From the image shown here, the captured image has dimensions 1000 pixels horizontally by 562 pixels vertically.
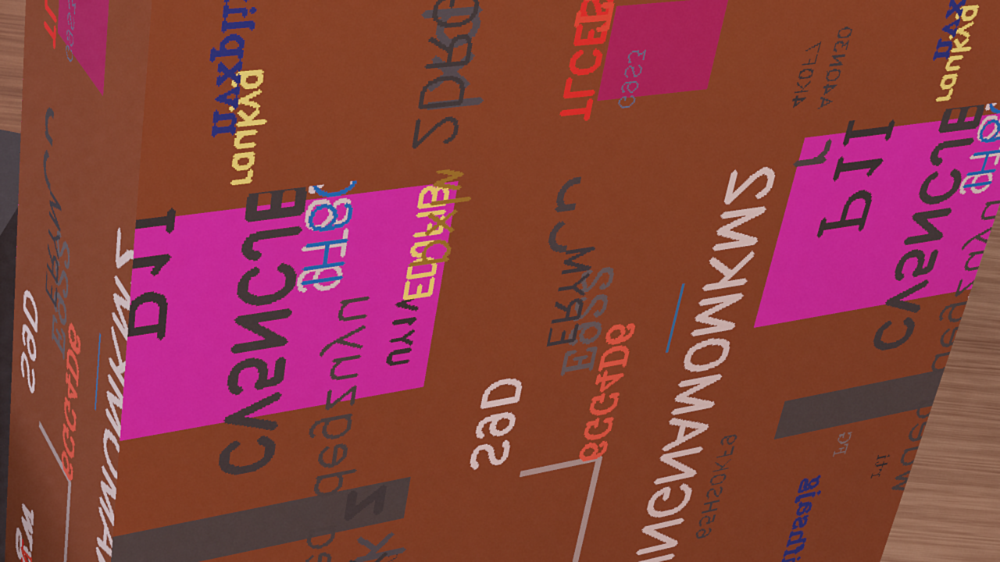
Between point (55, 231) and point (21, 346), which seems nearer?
point (55, 231)

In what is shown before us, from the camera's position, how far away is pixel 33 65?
0.339 metres

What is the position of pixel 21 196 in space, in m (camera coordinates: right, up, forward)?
(-0.085, 0.015, 0.356)

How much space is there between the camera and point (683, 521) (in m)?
0.408

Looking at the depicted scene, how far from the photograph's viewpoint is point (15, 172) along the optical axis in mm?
444

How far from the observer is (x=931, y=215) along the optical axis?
15.46 inches

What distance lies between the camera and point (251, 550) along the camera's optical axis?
353 millimetres

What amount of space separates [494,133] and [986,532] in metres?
1.386

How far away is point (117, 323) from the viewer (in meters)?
0.318

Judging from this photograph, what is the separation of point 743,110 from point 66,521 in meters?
0.140

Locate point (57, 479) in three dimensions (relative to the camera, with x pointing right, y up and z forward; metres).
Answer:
(-0.079, -0.036, 0.360)

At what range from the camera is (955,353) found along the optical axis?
1.864 m

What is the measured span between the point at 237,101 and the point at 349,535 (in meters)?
0.097

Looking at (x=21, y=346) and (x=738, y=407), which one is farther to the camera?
(x=738, y=407)

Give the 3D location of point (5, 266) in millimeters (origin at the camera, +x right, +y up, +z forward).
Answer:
(-106, 3, 431)

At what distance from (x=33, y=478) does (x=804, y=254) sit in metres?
0.150

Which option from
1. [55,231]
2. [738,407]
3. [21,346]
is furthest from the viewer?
[738,407]

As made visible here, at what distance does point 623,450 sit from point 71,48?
0.133 m

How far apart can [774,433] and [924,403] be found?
4.0 cm

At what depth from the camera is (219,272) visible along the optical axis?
0.316 metres

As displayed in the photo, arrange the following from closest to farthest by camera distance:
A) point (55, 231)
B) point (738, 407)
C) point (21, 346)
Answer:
point (55, 231) < point (21, 346) < point (738, 407)

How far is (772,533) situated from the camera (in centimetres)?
42.4
